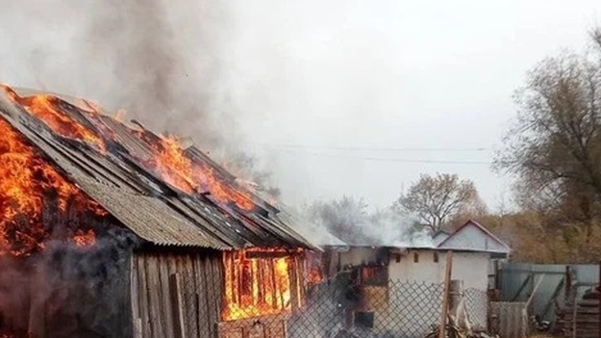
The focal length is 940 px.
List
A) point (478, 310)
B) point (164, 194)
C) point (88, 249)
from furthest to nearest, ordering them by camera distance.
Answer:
point (478, 310)
point (164, 194)
point (88, 249)

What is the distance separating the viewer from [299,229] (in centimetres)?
2081

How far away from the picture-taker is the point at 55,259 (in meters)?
12.6

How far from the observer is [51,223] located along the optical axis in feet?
41.1

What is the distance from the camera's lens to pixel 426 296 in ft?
81.6

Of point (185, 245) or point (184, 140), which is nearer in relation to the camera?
point (185, 245)

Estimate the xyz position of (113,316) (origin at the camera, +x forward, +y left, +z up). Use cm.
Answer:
(1234, 248, -196)

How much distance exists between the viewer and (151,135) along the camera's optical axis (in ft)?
70.3

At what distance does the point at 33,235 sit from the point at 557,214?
36019 mm

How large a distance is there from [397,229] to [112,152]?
43.0 ft

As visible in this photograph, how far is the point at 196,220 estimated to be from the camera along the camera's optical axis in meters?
15.5

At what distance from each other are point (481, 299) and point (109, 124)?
12.9 metres

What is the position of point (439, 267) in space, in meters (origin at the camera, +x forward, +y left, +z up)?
(27.14, -3.98, -2.81)

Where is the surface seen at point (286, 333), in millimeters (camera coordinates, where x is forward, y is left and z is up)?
(17761, 281, -3114)

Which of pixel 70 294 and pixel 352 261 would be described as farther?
pixel 352 261

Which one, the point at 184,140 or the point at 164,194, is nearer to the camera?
the point at 164,194

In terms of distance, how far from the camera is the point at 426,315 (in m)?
24.7

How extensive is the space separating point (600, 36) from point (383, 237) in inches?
773

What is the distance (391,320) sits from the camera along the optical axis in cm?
2431

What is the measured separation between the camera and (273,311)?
1757 cm

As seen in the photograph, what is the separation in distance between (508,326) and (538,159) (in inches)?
753

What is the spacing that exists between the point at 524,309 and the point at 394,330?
4576 millimetres

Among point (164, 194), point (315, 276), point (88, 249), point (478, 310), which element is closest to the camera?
point (88, 249)
